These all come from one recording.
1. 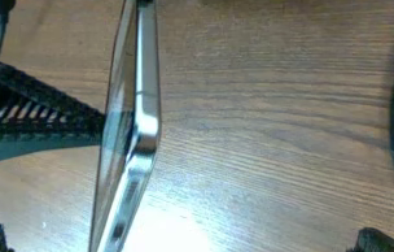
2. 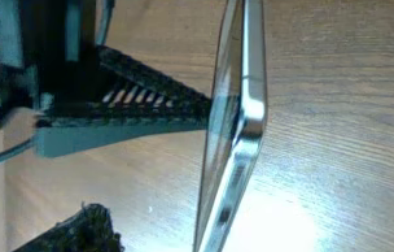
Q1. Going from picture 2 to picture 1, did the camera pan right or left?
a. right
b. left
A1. a

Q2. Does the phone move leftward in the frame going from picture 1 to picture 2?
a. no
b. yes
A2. a

